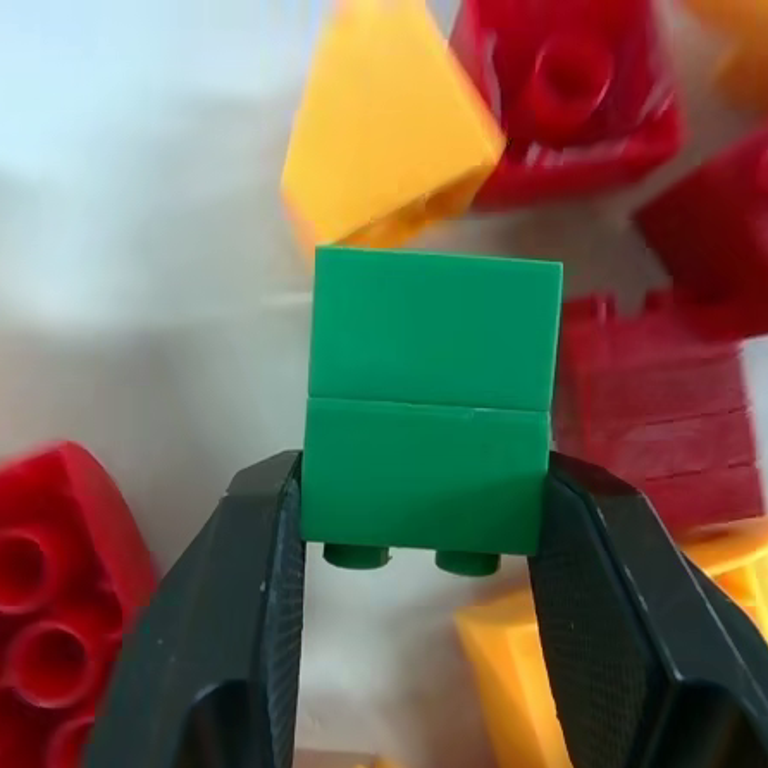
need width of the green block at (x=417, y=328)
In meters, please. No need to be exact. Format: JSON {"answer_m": 0.02}
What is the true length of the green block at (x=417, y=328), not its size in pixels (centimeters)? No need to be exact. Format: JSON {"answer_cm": 3}
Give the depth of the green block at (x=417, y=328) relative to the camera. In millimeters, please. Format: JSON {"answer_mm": 90}
